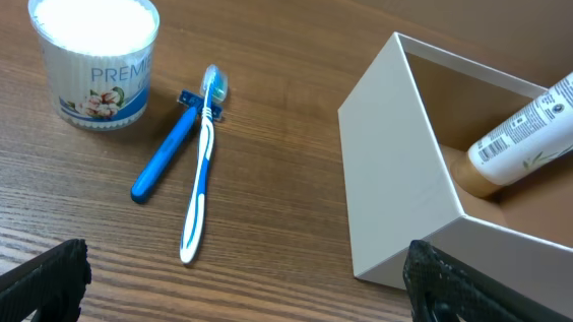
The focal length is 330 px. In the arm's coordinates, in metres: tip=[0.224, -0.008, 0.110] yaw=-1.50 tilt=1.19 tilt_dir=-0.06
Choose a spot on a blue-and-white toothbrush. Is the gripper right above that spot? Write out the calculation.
Blue-and-white toothbrush: pixel (214, 81)
Going straight down, the gripper lands: below the picture
Error right in the picture ≈ 0.000 m
Error up in the picture ≈ 0.203 m
Picture right, in the arm's axes = (cos(yaw), sin(yaw)) = (cos(-1.50), sin(-1.50)) = (0.071, -0.997)
Picture up, in the arm's axes = (-sin(yaw), cos(yaw)) = (0.997, 0.071)
Move = error right × picture right + error up × picture up = 0.000 × (0.071, -0.997) + 0.203 × (0.997, 0.071) = (0.202, 0.014) m
New position = tip + move = (0.224, -0.008) + (0.202, 0.014) = (0.426, 0.006) m
Length of the move = √(0.202² + 0.014²) = 0.202 m
Lined up (within 0.02 m)? 0.202 ≥ 0.02, so no
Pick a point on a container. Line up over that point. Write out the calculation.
Container: pixel (100, 83)
Going straight down, the gripper lands: below the picture
Error right in the picture ≈ -0.081 m
Error up in the picture ≈ 0.136 m
Picture right, in the arm's axes = (cos(yaw), sin(yaw)) = (cos(-1.50), sin(-1.50)) = (0.071, -0.997)
Picture up, in the arm's axes = (-sin(yaw), cos(yaw)) = (0.997, 0.071)
Move = error right × picture right + error up × picture up = -0.081 × (0.071, -0.997) + 0.136 × (0.997, 0.071) = (0.130, 0.090) m
New position = tip + move = (0.224, -0.008) + (0.130, 0.090) = (0.354, 0.082) m
Length of the move = √(0.130² + 0.090²) = 0.158 m
Already lined up (within 0.02 m)? 0.158 ≥ 0.02, so no
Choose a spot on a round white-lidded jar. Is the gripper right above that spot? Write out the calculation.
Round white-lidded jar: pixel (96, 20)
Going straight down, the gripper lands: below the picture
Error right in the picture ≈ -0.091 m
Error up in the picture ≈ 0.167 m
Picture right, in the arm's axes = (cos(yaw), sin(yaw)) = (cos(-1.50), sin(-1.50)) = (0.071, -0.997)
Picture up, in the arm's axes = (-sin(yaw), cos(yaw)) = (0.997, 0.071)
Move = error right × picture right + error up × picture up = -0.091 × (0.071, -0.997) + 0.167 × (0.997, 0.071) = (0.160, 0.103) m
New position = tip + move = (0.224, -0.008) + (0.160, 0.103) = (0.384, 0.095) m
Length of the move = √(0.160² + 0.103²) = 0.190 m
Lined up (within 0.02 m)? 0.190 ≥ 0.02, so no
